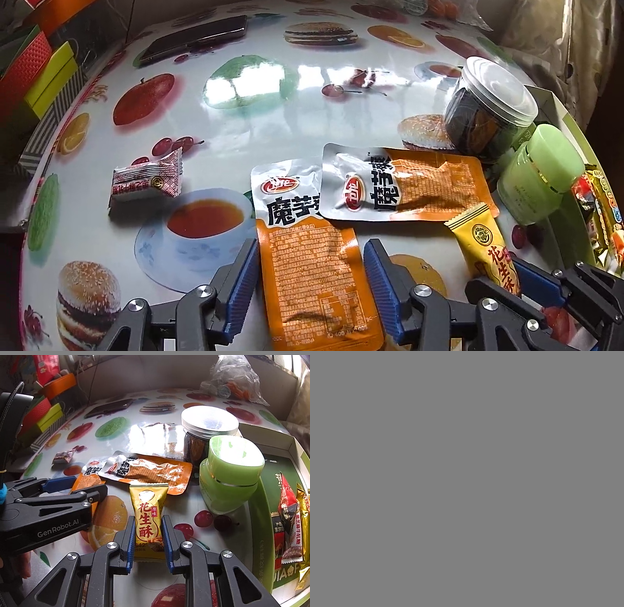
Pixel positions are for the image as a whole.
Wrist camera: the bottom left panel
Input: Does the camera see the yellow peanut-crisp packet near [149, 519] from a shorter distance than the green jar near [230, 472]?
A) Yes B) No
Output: B
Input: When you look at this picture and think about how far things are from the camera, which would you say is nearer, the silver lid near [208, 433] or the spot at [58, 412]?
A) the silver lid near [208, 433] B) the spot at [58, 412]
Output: A
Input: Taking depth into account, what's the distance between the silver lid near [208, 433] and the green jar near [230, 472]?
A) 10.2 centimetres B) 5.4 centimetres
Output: B
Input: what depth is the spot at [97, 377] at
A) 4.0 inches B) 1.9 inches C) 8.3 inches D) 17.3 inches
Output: D
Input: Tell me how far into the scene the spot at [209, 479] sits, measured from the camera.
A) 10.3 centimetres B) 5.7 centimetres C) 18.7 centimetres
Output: A
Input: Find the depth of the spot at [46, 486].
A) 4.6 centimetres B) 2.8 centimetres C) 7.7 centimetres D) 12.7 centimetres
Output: D
